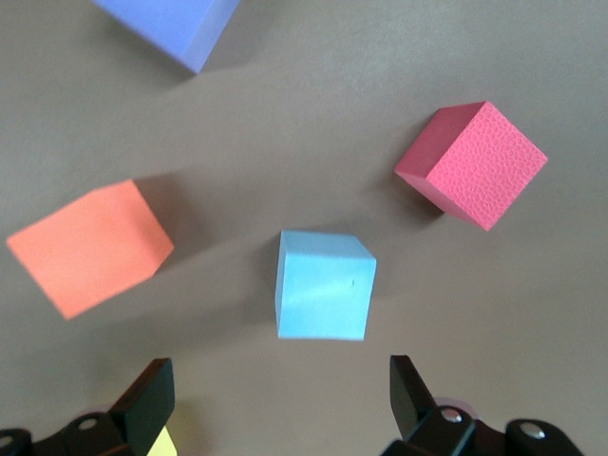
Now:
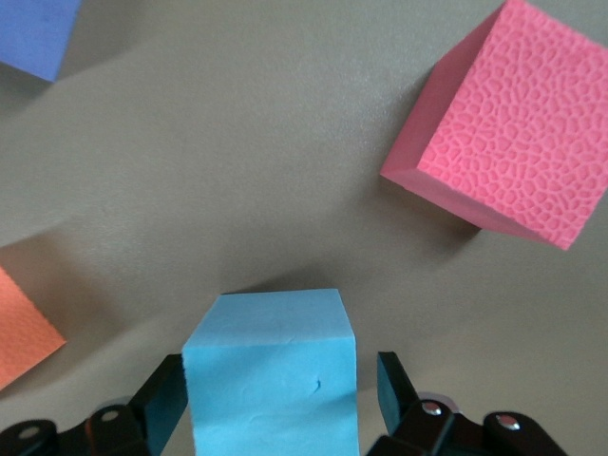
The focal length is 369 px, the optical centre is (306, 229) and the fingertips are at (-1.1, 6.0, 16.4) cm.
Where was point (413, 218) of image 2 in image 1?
[407, 201]
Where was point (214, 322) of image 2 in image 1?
[292, 244]
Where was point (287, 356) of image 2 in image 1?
[340, 266]
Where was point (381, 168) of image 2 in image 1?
[395, 167]
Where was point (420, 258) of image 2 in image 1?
[406, 225]
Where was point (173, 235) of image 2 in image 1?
[258, 188]
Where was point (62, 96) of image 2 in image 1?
[200, 85]
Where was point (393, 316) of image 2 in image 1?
[384, 257]
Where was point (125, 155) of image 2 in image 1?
[236, 132]
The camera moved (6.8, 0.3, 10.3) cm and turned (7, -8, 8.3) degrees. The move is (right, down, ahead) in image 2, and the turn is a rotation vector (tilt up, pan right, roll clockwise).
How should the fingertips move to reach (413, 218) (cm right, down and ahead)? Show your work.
Match in image 1: (407, 201)
Lens distortion: small
With the camera's turn undone = (407, 201) rotated by (-7, 8, -8.3) degrees = (462, 227)
Parallax in x = 462 − 413 = 49 px
Pixels from centre = 462 − 306 = 156 px
Depth = (focal length × move right − pixels from centre × move ahead) / parallax = (369 × 6.8 − 156 × 10.3) / 49 = (2509.2 − 1606.8) / 49 = 902.4 / 49 = 18.4 cm
Right of the camera = (x − centre x) × depth / focal length = (413 − 306) × 18.4 / 369 = 5.3 cm
Down from the camera = (y − centre y) × depth / focal length = (218 − 229) × 18.4 / 369 = -0.5 cm
Offset = (right, down, depth) − fingertips = (5.3, -0.5, 18.4) − (-1.1, 6.0, 16.4) = (6.4, -6.5, 2.0) cm
Between the fingers? no
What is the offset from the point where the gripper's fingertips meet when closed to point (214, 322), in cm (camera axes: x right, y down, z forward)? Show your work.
Match in image 1: (292, 244)
Lens distortion: small
With the camera's turn undone = (292, 244) rotated by (-7, 8, -8.3) degrees = (349, 288)
Parallax in x = 349 − 214 = 135 px
Pixels from centre = 349 − 306 = 43 px
Depth = (focal length × move right − pixels from centre × move ahead) / parallax = (369 × 6.8 − 43 × 10.3) / 135 = (2509.2 − 442.9) / 135 = 2066.3 / 135 = 15.3 cm
Right of the camera = (x − centre x) × depth / focal length = (214 − 306) × 15.3 / 369 = -3.8 cm
Down from the camera = (y − centre y) × depth / focal length = (322 − 229) × 15.3 / 369 = 3.9 cm
Offset = (right, down, depth) − fingertips = (-3.8, 3.9, 15.3) − (-1.1, 6.0, 16.4) = (-2.7, -2.1, -1.1) cm
Between the fingers? no
